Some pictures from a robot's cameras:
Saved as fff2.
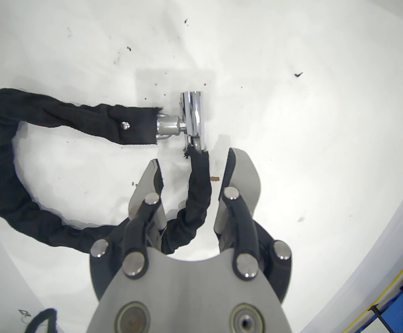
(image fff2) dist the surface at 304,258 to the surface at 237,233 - 25.3 cm
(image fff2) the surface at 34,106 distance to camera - 10.7 cm
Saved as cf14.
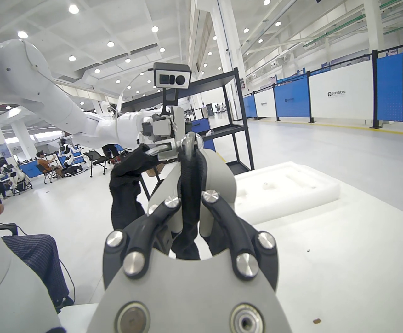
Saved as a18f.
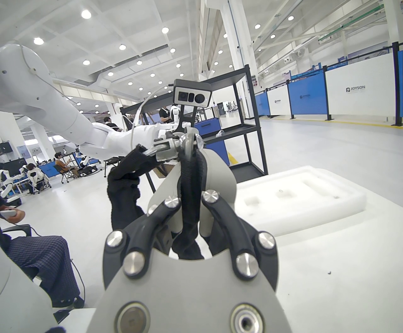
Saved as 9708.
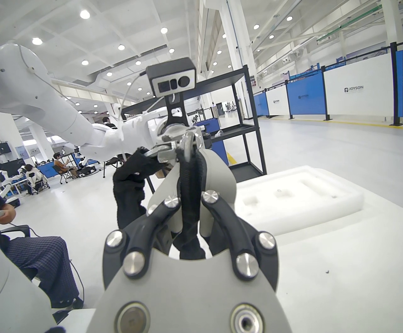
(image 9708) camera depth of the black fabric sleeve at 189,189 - 10.5 cm
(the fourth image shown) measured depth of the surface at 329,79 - 283.4 cm
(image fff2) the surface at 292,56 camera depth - 12.2 cm
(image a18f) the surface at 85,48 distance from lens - 395.2 cm
